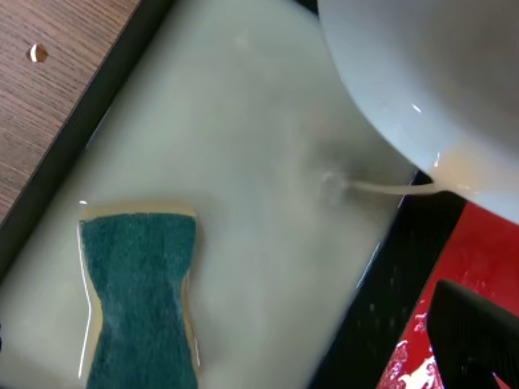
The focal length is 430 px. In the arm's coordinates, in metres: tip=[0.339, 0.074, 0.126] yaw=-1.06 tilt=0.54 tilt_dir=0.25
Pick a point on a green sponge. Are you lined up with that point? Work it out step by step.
Green sponge: pixel (137, 237)
Where the gripper would land: (174, 239)
Gap right in the image ≈ -0.017 m
Gap up in the image ≈ 0.002 m
Image right, in the arm's axes = (cos(yaw), sin(yaw)) = (cos(-1.06), sin(-1.06)) = (0.489, -0.872)
Image up, in the arm's axes = (-sin(yaw), cos(yaw)) = (0.872, 0.489)
Move = gap right · image right + gap up · image up = -0.017 · (0.489, -0.872) + 0.002 · (0.872, 0.489) = (-0.007, 0.016) m
New position = tip + move = (0.339, 0.074) + (-0.007, 0.016) = (0.332, 0.090) m
Distance to move = √((-0.007)² + 0.016²) = 0.017 m
Lined up (within 0.02 m)? 0.017 < 0.02, so yes
